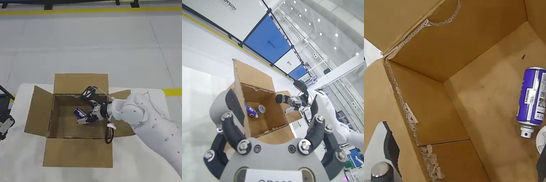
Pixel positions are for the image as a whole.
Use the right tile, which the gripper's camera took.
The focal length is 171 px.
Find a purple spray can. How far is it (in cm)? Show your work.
Pixel: (533, 94)
Edges: (526, 138), (538, 67)
Apparent size = sqrt((538 - 526)^2 + (138 - 67)^2) = 72 px
Real size ≈ 11.8 cm
Distance = focal length * real size / apparent size = 171 * 11.8 / 72 = 28.0 cm
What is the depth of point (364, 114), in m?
0.251
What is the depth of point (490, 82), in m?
0.345
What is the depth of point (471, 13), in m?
0.261
